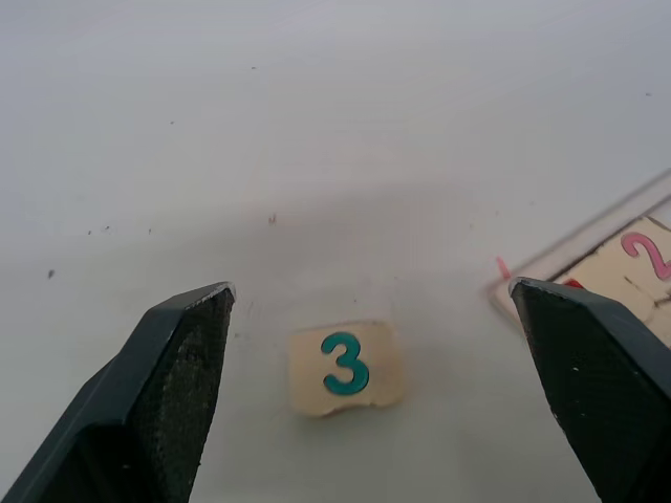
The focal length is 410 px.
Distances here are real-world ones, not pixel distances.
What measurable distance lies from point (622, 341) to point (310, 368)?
92 millimetres

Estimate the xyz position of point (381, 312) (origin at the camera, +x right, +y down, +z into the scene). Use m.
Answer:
(0.016, 0.022, 0.148)

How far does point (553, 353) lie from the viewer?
0.279 feet

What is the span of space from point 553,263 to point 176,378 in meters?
0.145

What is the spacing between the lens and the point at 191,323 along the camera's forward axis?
7.5cm

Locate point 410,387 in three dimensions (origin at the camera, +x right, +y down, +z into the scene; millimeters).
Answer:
(24, 44, 131)

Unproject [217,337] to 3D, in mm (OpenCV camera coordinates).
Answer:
(-26, 19, 90)

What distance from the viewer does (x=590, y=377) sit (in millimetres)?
72

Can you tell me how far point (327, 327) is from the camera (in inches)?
5.71

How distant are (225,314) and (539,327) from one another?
72 millimetres

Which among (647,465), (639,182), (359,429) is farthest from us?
(639,182)

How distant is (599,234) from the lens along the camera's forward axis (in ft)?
0.551

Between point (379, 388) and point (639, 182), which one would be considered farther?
point (639, 182)

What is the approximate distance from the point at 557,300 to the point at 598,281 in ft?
0.286

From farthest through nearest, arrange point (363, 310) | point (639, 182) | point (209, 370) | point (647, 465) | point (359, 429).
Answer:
point (639, 182) > point (363, 310) > point (359, 429) > point (209, 370) > point (647, 465)

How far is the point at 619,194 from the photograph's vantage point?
18.2 centimetres

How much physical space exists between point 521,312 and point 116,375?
87 millimetres

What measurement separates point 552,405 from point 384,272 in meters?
0.081

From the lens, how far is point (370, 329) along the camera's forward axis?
0.474 ft

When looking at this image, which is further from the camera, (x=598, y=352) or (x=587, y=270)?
(x=587, y=270)

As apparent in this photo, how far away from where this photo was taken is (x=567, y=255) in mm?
162

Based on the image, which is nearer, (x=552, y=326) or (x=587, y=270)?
(x=552, y=326)

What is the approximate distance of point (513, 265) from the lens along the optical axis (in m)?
0.160
